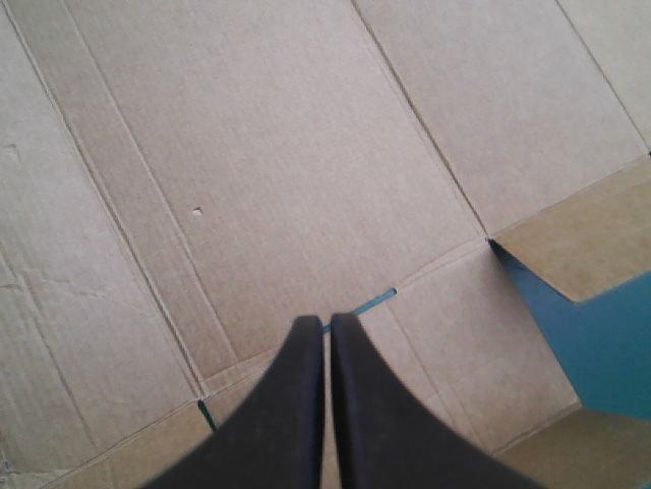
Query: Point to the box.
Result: x=305, y=153
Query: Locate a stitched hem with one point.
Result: not found
